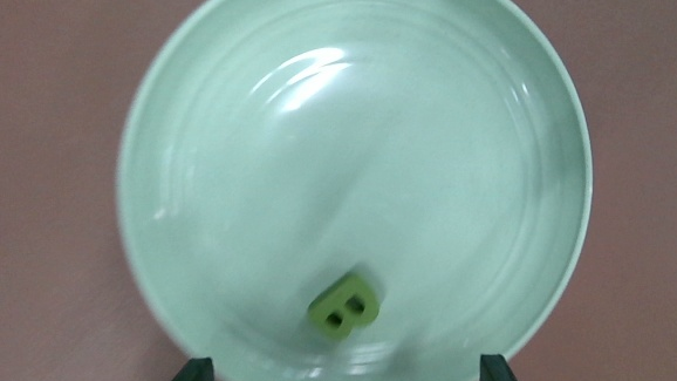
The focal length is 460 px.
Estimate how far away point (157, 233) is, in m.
0.19
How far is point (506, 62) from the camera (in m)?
0.20
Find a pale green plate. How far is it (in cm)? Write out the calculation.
Position in the image: (360, 114)
Edges: (171, 38), (539, 325)
Apparent size = √((539 − 171)² + (325 − 38)²) = 467 px
Physical size ≈ 19.8 cm
Distance = focal length × physical size / apparent size = 460 × 19.8 / 467 = 19.5 cm
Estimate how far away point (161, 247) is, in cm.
19.0
